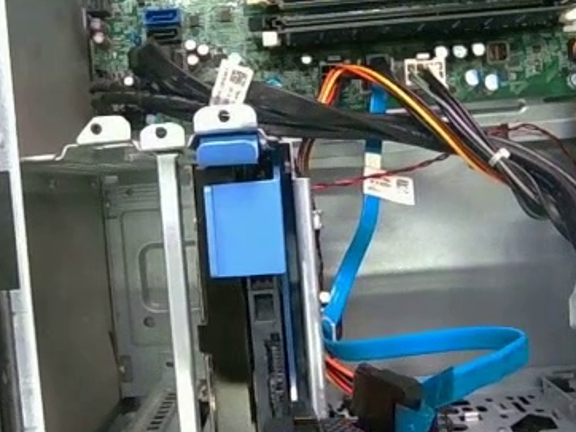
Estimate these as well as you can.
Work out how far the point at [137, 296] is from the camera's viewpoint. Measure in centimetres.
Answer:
The depth is 33.2 centimeters.
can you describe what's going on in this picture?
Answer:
it's a view into an open computer case, with a green circuit board along the top and bare metal panels around it. a bright blue plastic piece sits in a metal bay near the middle, and bundles of black, orange and blue cables run across the inside.
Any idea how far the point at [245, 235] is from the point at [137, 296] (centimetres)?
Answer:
About 17.3 centimeters.
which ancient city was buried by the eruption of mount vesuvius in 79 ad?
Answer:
pompeii was buried by that eruption, along with nearby herculaneum.
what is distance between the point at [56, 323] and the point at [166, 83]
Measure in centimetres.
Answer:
Approximately 10.6 centimeters.
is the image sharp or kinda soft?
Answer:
it's a bit soft and low on fine detail, but the main parts are still easy to make out.
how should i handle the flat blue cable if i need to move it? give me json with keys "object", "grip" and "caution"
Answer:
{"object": "flat blue cable", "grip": "hold it gently, and by the connector when unplugging", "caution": "power off first and don't crease it or yank on it"}
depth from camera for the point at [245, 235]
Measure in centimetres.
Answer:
17.7 centimeters from the camera.
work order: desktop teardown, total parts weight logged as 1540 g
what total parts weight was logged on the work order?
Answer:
1540 g
